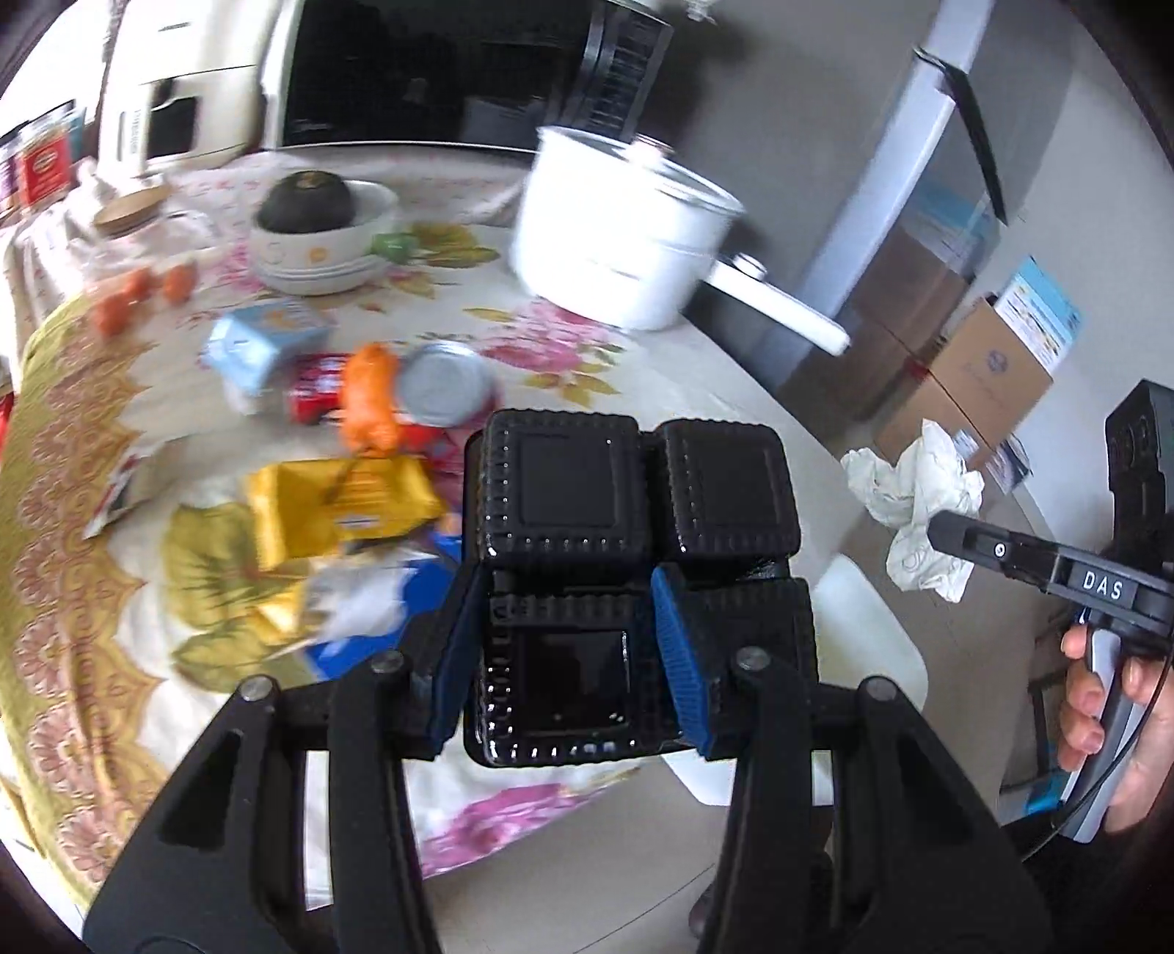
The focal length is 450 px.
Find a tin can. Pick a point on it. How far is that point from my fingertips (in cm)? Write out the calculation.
Where the fingertips would meet: at (566, 579), depth ≈ 13.1 cm
Tin can: at (441, 382), depth ≈ 22.9 cm
Forward = object depth - fingertip depth = 22.9 - 13.1 = 9.8 cm
Right of the fingertips ≈ -6.6 cm
Down from the fingertips ≈ -7.6 cm
Total distance = sqrt(forward^2 + right^2 + down^2) = sqrt(9.8^2 + (-6.6)^2 + (-7.6)^2) = 14.0 cm
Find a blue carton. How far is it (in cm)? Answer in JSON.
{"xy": [265, 346], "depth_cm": 20.8}
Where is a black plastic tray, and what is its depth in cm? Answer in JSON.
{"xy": [632, 558], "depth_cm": 11.3}
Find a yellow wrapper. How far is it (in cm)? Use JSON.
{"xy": [338, 507], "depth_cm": 22.9}
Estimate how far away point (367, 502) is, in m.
0.238
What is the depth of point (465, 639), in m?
0.090
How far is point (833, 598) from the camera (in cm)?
43.8
